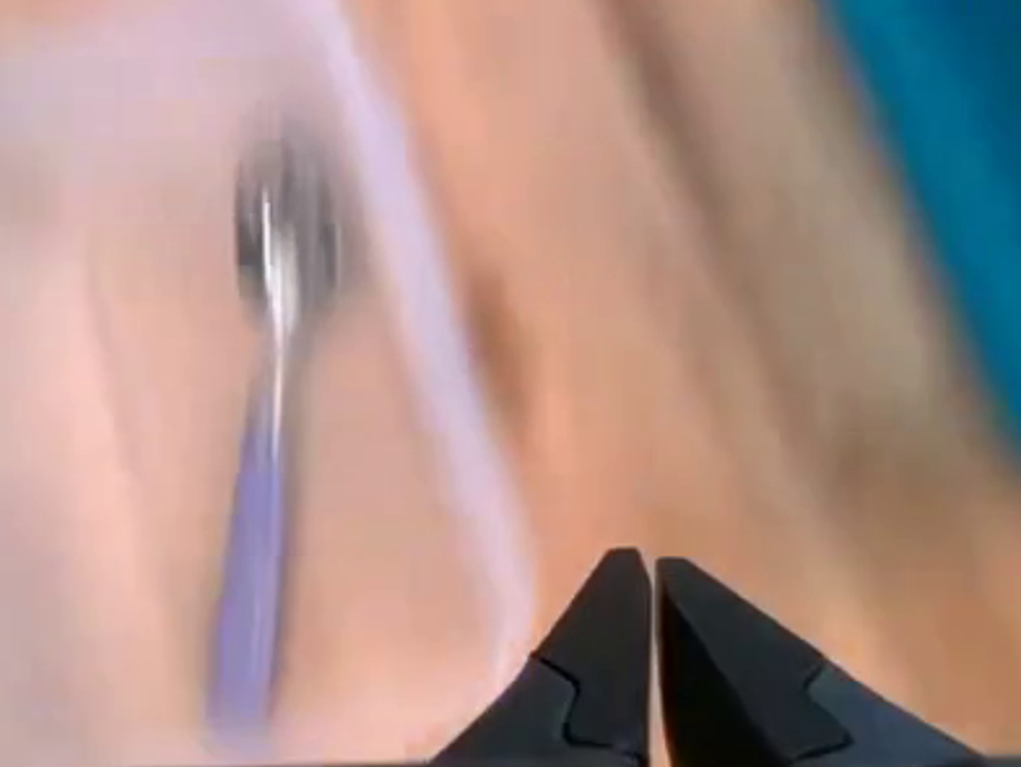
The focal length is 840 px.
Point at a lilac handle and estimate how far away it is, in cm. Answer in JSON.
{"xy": [250, 596], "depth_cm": 23.8}
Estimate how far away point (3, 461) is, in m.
0.253
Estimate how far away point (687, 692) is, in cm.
8.2
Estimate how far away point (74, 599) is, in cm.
24.6
